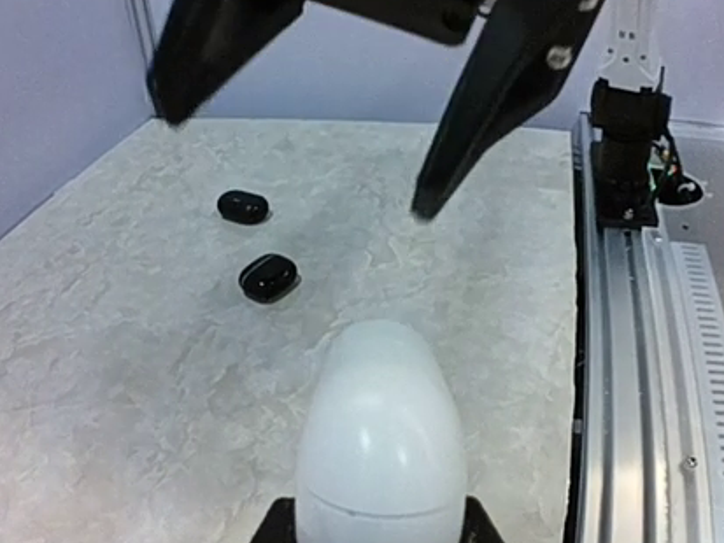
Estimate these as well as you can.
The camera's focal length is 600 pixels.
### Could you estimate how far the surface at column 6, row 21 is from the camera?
0.664 m

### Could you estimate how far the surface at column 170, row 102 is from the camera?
0.126 m

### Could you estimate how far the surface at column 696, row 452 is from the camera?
0.367 m

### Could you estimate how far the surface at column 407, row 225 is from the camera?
0.638 m

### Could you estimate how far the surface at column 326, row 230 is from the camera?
0.645 m

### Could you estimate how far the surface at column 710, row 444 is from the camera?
0.369 m

